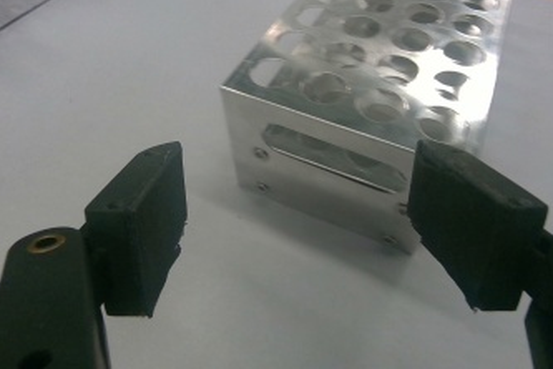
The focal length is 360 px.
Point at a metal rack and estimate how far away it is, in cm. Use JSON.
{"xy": [369, 78], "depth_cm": 14.9}
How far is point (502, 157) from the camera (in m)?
0.216
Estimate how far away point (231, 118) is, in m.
0.162
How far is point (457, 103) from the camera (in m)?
0.139
